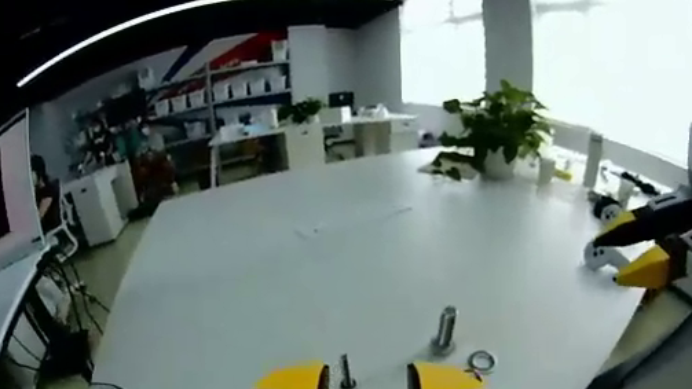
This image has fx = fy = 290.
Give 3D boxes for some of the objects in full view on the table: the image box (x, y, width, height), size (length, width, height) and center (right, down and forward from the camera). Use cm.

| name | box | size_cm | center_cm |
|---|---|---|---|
| metal bolt | [431, 305, 26, 51] | [2.5, 1.5, 6.6] | [11.8, 16.3, 30.3] |

